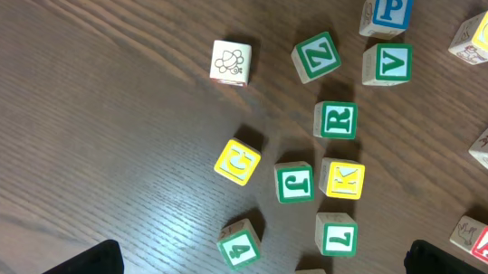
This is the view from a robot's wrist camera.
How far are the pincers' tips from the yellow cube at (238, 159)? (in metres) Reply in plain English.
The Euclidean distance from the gripper fingertips to the yellow cube at (238, 159) is 0.154 metres.
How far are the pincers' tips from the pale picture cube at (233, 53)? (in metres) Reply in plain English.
The Euclidean distance from the gripper fingertips to the pale picture cube at (233, 53) is 0.183 metres.
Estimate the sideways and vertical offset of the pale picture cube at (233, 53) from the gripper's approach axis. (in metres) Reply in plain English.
To line the gripper up with the pale picture cube at (233, 53) in its own frame, it should move 0.023 metres left and 0.041 metres up.
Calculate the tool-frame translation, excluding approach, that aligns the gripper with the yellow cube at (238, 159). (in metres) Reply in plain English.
The in-plane displacement from the gripper axis to the yellow cube at (238, 159) amounts to 0.019 metres left and 0.040 metres down.
